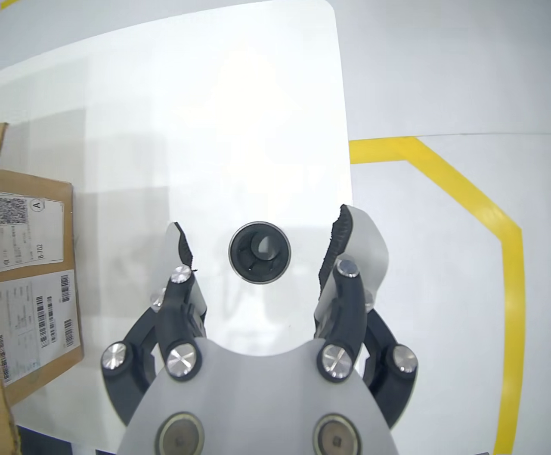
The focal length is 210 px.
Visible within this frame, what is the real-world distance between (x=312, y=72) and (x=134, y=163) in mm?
243

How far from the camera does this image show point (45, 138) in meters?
0.27

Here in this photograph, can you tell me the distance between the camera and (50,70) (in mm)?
275

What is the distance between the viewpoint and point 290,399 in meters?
0.05

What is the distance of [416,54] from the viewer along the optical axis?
2.684ft

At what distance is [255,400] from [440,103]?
3.813 feet

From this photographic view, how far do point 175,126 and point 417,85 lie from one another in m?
1.04

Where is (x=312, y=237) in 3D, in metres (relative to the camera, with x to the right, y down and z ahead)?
(0.050, 0.021, 0.226)

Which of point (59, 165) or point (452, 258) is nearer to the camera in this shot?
point (59, 165)

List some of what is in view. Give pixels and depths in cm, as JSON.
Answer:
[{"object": "white table", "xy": [215, 128], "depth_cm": 24.3}]

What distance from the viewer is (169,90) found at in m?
0.25

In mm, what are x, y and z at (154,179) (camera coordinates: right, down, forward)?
(-139, -48, 252)

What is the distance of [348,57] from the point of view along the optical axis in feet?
2.79

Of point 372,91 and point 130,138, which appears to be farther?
point 372,91

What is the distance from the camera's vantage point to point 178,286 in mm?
84

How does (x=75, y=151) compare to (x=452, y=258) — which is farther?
(x=452, y=258)

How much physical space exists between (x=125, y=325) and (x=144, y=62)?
1.120ft

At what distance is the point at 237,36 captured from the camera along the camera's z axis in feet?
0.79
